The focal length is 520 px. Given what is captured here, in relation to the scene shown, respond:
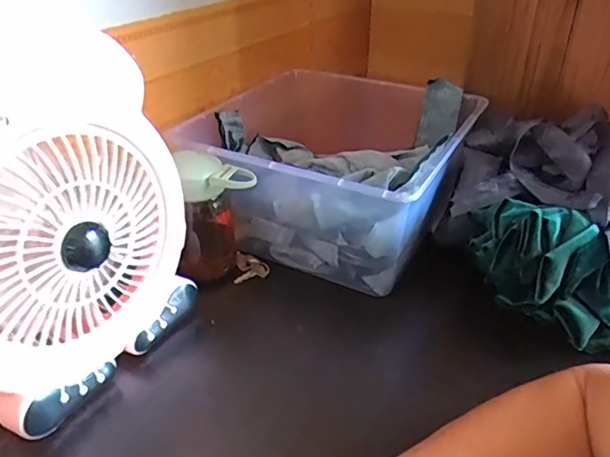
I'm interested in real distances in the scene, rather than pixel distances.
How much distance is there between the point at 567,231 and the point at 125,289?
0.42 meters

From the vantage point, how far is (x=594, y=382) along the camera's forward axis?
0.34 m

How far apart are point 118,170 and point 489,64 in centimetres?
53.9

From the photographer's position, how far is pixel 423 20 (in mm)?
841

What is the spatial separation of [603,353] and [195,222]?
42.4cm

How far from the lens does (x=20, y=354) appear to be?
15.70 inches

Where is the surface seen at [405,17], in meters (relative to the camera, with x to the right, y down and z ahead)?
(0.167, -0.353, 0.869)

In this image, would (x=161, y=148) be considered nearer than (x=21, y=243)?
No

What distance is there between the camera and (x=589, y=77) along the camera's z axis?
781 mm

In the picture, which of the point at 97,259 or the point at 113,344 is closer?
the point at 97,259

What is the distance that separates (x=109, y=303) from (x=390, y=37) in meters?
0.70

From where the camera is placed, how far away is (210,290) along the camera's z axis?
0.56 meters

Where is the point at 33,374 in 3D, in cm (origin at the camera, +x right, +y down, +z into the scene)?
(-21.3, 11.4, 40.9)

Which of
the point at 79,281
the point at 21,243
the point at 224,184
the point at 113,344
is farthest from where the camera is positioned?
the point at 224,184

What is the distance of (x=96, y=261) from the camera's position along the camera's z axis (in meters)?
0.42

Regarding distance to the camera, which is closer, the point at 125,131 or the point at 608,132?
the point at 125,131

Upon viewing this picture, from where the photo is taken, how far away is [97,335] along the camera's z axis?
1.497ft

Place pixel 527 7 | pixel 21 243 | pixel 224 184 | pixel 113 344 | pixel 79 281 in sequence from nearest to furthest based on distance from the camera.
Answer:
pixel 21 243, pixel 79 281, pixel 113 344, pixel 224 184, pixel 527 7

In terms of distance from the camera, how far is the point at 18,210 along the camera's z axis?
1.205 feet

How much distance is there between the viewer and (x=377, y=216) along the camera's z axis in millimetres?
508

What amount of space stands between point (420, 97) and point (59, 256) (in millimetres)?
507

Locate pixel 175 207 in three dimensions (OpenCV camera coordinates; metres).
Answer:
(-0.125, -0.020, 0.504)

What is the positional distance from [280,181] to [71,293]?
22.1 cm
